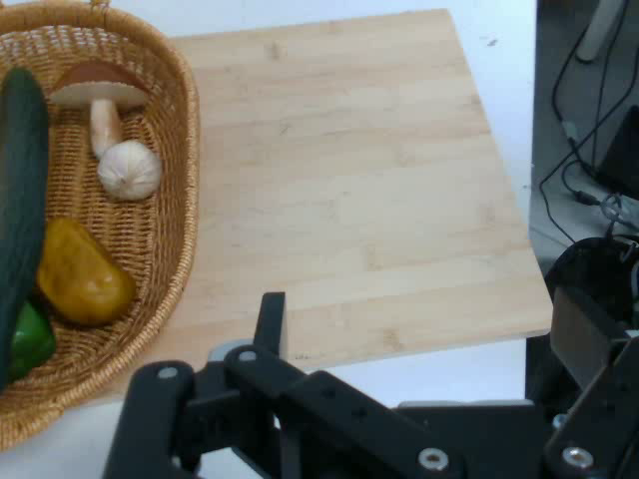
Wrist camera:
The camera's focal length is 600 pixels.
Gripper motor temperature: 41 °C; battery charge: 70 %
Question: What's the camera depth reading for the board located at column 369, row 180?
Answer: The depth is 534 mm.

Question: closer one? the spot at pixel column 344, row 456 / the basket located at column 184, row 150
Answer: The spot at pixel column 344, row 456, by the look of it.

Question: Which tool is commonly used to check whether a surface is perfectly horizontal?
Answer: A spirit level

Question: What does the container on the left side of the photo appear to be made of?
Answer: Woven wicker or a similar fibre

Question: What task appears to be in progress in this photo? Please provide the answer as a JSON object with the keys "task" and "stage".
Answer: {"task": "moving produce items between a container and a flat surface", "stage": "the gripper is not visibly holding anything"}

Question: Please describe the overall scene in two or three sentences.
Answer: A bare, light-coloured wooden board rests on a white table, with a container of vegetable-like items to its left. Dark gripper parts extend across the bottom of the view. To the right, beyond the table's edge, several cables and dark objects can be seen.

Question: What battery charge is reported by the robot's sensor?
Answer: The reported battery charge is 70 %.

